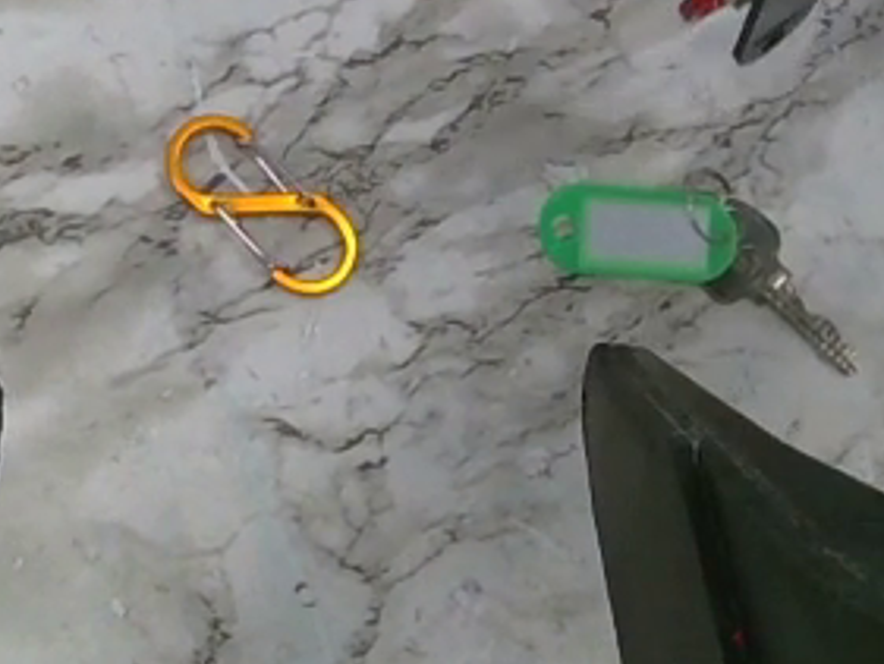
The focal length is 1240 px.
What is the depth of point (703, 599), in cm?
10.2
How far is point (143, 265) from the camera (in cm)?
28.1
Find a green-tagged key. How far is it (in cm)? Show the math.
Location: (602, 228)
Edges: (539, 227), (736, 240)
Size in the image = sqrt((736 - 539)^2 + (240 - 227)^2) = 197 px
Physical size: about 4.8 cm
Distance = focal length * physical size / size in the image = 1240 * 4.8 / 197 = 30.2 cm
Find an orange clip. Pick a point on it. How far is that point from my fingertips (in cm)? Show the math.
Where the fingertips would meet: pixel (291, 375), depth: about 14.9 cm
Orange clip: pixel (272, 202), depth: about 28.3 cm
Forward = object depth - fingertip depth = 28.3 - 14.9 = 13.4 cm
Right of the fingertips: about -1.1 cm
Down from the fingertips: about -2.3 cm
Distance = sqrt(forward^2 + right^2 + down^2) = sqrt(13.4^2 + (-1.1)^2 + (-2.3)^2) = 13.6 cm
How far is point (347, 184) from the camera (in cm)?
29.1
